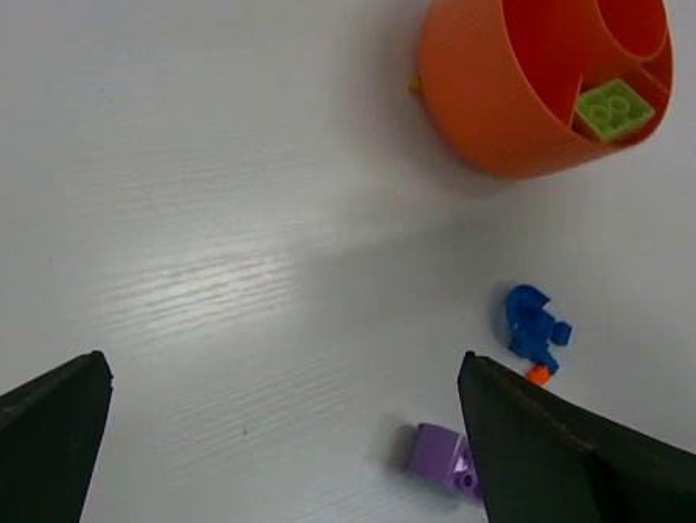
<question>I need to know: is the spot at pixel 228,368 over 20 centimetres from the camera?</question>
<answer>yes</answer>
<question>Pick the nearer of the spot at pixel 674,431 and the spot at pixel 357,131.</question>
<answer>the spot at pixel 357,131</answer>
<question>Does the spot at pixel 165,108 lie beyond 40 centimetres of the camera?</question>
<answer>no</answer>
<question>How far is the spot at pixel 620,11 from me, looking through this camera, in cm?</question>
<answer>38.6 centimetres</answer>
